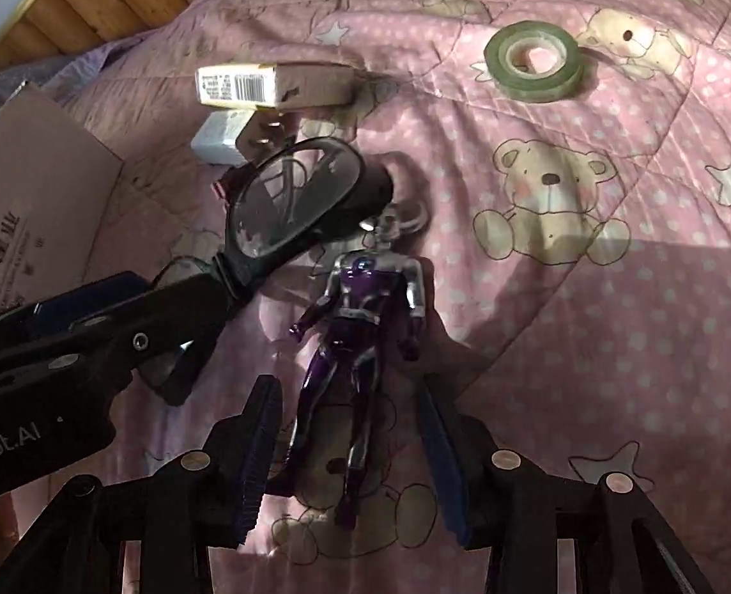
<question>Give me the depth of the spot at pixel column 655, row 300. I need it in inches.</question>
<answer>4.1</answer>
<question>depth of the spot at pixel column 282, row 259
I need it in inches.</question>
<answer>5.7</answer>
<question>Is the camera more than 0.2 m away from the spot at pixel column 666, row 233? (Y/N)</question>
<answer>N</answer>
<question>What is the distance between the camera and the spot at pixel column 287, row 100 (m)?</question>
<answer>0.162</answer>
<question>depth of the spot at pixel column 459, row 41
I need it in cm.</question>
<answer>18.2</answer>
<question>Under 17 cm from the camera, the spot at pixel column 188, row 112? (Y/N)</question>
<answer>N</answer>
